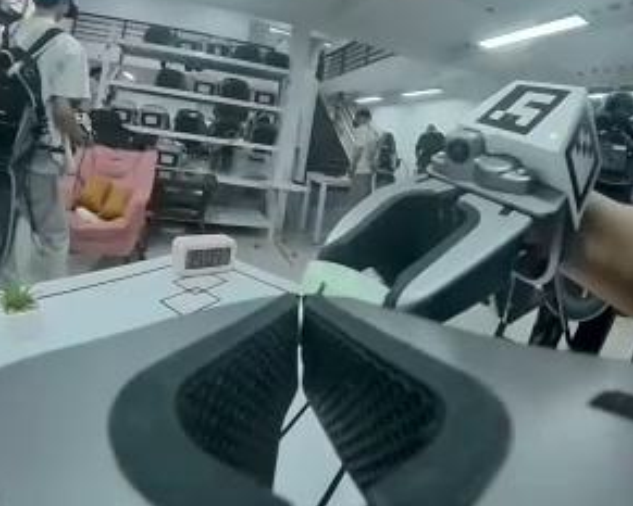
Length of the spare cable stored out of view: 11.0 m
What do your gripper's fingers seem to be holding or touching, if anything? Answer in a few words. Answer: Possibly a pale green object at the fingertips.
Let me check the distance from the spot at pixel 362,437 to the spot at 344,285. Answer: 9 cm
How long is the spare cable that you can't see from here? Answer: The spare cable is 11.0 m long.
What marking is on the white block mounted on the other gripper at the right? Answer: It has black-and-white square marker patterns on its faces.
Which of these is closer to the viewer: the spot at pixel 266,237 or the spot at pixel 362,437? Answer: The spot at pixel 362,437
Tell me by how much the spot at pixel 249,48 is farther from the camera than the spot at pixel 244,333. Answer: 298 cm
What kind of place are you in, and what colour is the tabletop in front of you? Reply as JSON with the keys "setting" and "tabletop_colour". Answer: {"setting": "large indoor room with shelves", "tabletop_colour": "white"}
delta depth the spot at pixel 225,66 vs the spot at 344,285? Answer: 283 cm
